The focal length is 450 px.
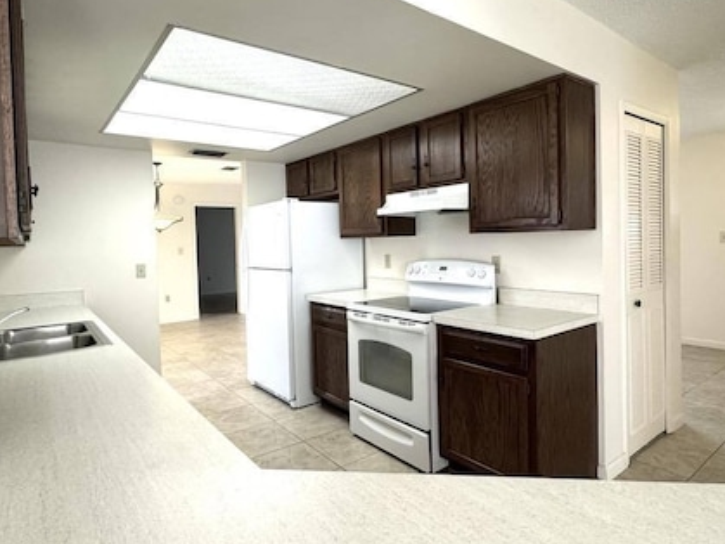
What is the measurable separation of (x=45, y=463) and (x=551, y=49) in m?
2.17

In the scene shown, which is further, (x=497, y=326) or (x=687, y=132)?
(x=687, y=132)

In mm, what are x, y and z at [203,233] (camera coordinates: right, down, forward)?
(-3613, -911, 10352)

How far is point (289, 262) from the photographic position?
344cm

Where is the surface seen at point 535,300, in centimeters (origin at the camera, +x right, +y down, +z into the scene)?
(100, 16, 257)

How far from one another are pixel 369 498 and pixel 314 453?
2.15m

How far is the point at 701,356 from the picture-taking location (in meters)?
4.58

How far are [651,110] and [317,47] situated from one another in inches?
79.8

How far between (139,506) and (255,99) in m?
1.99

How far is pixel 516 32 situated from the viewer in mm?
1704

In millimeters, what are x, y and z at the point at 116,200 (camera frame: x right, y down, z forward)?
(-1781, -530, 3306)

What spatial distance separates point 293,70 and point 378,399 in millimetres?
1894

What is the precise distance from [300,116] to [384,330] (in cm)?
137

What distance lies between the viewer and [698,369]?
13.6ft

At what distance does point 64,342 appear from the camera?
2295mm

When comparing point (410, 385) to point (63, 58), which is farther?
point (410, 385)

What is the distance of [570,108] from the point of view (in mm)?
2092

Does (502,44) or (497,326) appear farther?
(497,326)

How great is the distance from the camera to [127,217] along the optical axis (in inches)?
132

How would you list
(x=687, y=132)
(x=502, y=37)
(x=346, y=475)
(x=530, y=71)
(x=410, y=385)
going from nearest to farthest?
(x=346, y=475) < (x=502, y=37) < (x=530, y=71) < (x=410, y=385) < (x=687, y=132)

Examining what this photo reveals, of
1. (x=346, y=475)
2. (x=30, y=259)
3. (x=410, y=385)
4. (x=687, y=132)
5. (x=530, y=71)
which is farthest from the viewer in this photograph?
(x=687, y=132)

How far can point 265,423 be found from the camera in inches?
128

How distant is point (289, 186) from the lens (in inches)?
166
